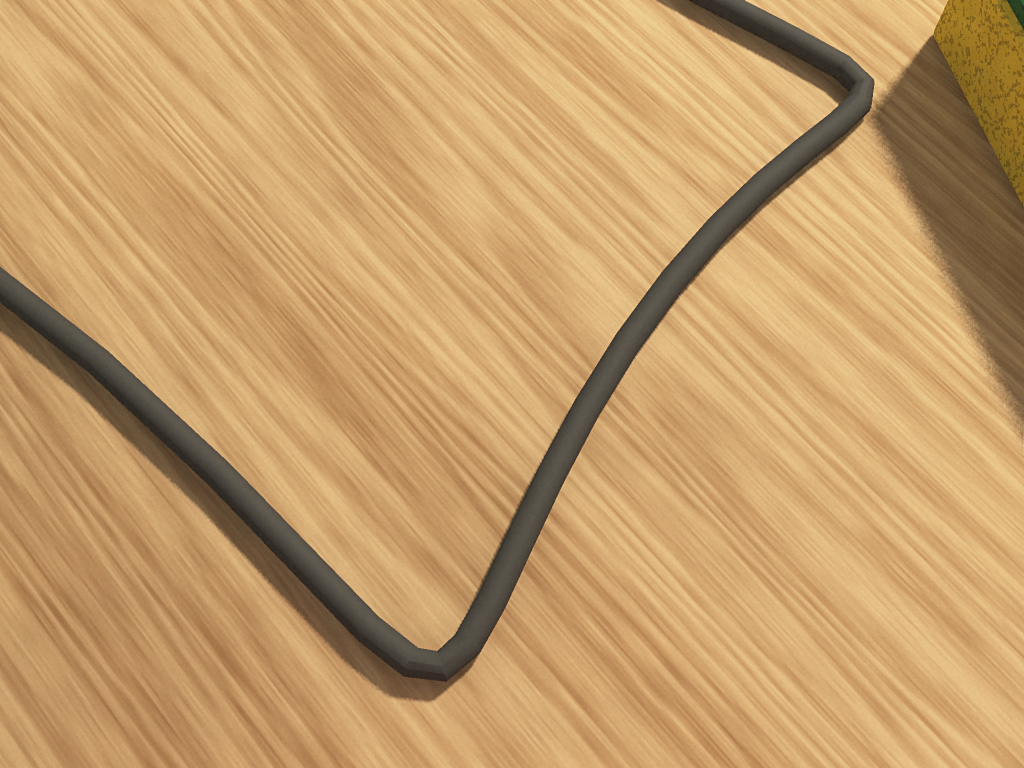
Along the viewing direction, how far away is the point at (765,713)? No need to be exact.
10 in.
distance from camera to the point at (722,210)? No need to be exact.
12 in.
How far away from the viewer does the point at (383,660) sit? No need to be exact.
10 in.
What is the depth value of the point at (163,385)? No need to be exact.
11 in.
What is the distance between the camera and the point at (690,265)? No need to be exact.
11 in.
Quick one: depth of the point at (345,622)? No need to be exact.
10 in.
